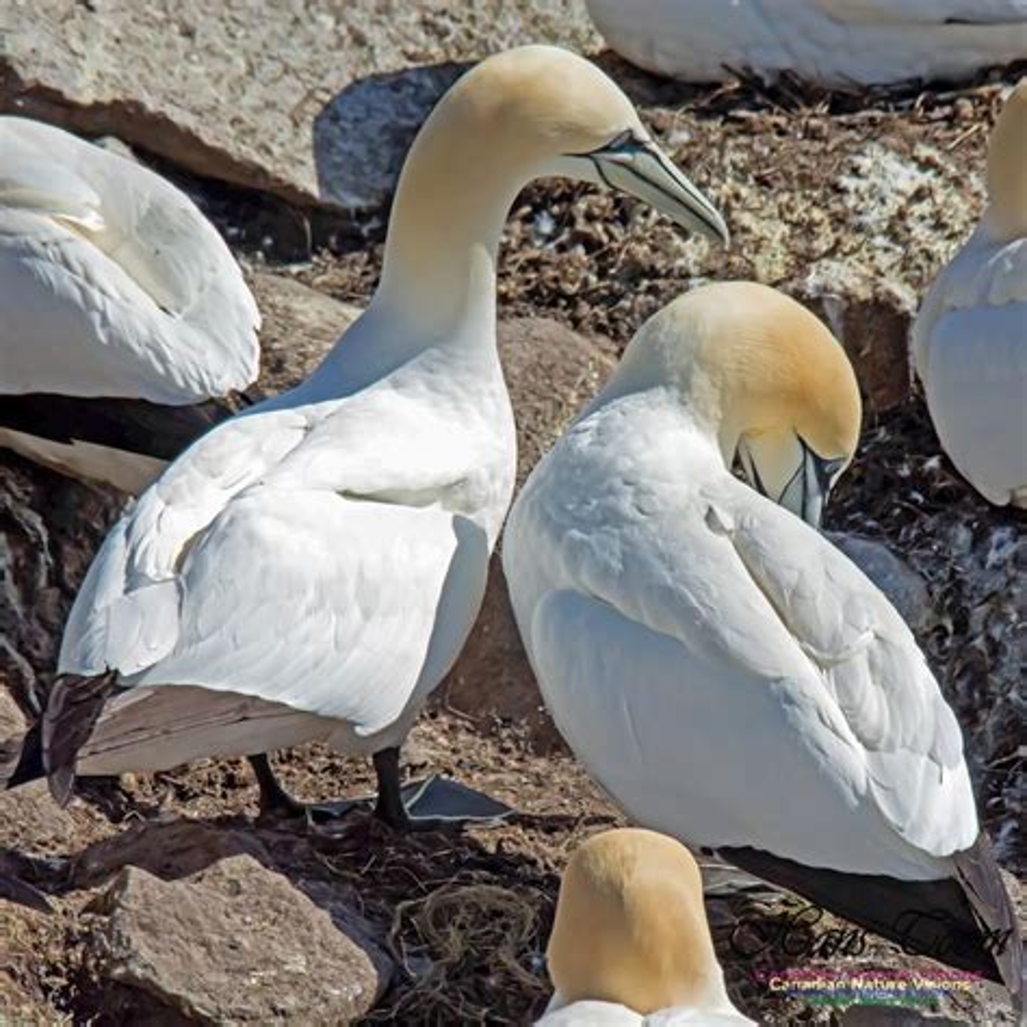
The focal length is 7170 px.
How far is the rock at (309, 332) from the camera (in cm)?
1795.3
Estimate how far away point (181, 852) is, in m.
13.539
